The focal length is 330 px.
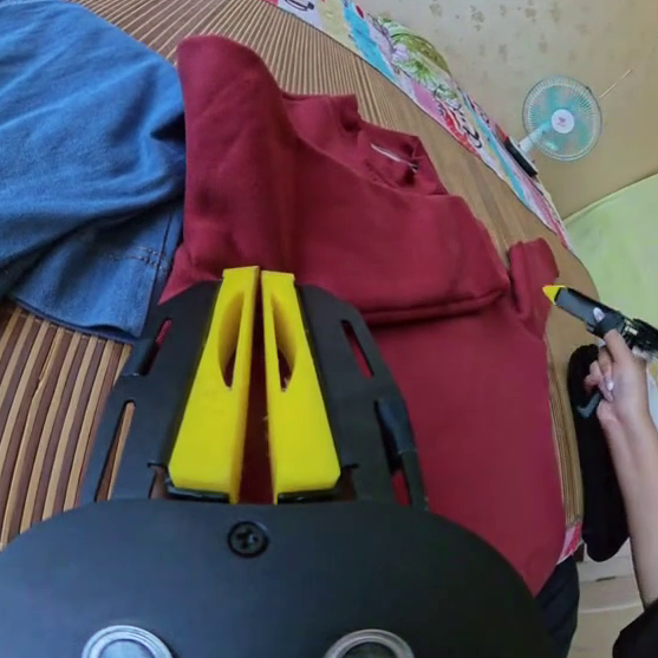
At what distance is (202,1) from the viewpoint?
0.939ft

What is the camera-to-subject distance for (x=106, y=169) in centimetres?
12.4

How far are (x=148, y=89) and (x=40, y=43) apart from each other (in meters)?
0.102

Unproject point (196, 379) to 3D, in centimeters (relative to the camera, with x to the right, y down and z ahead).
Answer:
(-3.2, 1.3, 7.8)

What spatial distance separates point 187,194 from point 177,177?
0.61 inches

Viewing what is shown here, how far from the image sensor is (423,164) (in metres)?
0.375

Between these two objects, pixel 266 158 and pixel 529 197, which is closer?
pixel 266 158

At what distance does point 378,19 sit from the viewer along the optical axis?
2.887ft

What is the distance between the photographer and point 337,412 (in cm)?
8.0

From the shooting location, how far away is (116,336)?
0.397ft

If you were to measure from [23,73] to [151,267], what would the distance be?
165 mm

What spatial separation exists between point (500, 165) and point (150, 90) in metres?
1.025

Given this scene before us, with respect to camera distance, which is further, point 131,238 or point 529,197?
point 529,197

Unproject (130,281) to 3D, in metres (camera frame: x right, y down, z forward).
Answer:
(-0.084, -0.019, 0.125)

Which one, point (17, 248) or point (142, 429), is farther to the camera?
point (17, 248)

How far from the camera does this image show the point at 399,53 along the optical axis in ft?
2.607

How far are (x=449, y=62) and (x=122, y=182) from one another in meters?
1.496

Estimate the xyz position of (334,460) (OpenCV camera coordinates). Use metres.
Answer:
(0.002, 0.028, 0.071)

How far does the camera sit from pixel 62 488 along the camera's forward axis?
3.52 inches

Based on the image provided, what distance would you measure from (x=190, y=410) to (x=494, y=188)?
826 millimetres

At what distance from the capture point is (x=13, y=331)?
9.4cm

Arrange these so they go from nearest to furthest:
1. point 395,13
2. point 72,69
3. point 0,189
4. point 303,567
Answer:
point 303,567
point 0,189
point 72,69
point 395,13

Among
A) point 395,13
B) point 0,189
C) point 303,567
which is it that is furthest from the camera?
point 395,13
